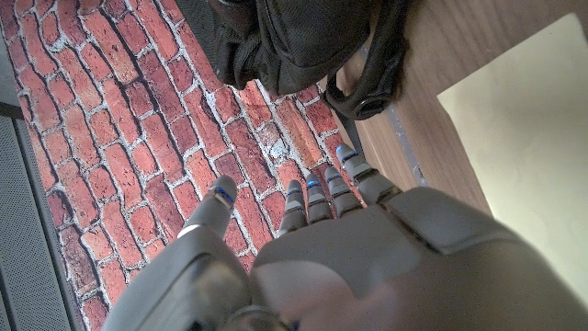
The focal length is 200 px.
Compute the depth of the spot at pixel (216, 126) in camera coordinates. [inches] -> It's 21.8 in away.
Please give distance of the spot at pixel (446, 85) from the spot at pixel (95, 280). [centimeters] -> Around 83.2 cm.
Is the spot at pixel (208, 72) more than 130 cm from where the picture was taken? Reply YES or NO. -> NO
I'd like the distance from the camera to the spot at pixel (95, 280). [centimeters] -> Approximately 55.6 cm.
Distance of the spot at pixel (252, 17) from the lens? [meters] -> Looks like 0.166 m.
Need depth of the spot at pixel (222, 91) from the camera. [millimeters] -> 558 mm or so.
